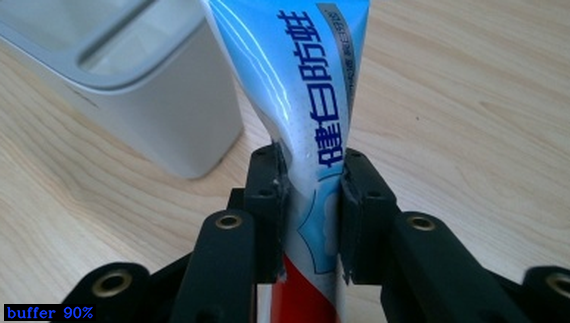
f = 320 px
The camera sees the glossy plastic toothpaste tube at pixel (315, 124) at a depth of eight centimetres.
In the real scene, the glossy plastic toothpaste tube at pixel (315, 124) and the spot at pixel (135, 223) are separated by eighteen centimetres, point to point.
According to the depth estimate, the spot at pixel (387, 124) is twenty-four centimetres from the camera.
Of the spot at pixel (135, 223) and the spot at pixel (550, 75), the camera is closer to the spot at pixel (135, 223).
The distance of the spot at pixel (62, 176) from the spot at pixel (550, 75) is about thirty-nine centimetres.
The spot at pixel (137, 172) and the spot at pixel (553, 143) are thirty centimetres apart.
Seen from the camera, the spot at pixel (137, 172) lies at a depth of twenty-four centimetres.
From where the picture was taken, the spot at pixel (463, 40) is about twenty-eight centimetres away.
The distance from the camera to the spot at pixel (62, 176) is twenty-four centimetres.
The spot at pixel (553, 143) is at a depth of twenty-three centimetres.
